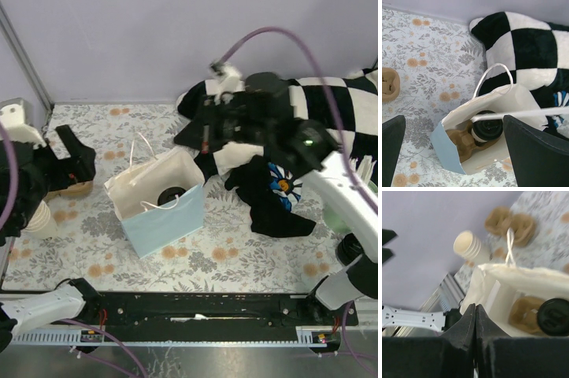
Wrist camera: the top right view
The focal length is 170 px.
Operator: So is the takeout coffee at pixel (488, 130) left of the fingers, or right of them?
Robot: right
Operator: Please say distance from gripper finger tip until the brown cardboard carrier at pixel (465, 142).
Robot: 40.4 cm
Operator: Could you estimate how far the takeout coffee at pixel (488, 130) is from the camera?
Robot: 45.8 cm
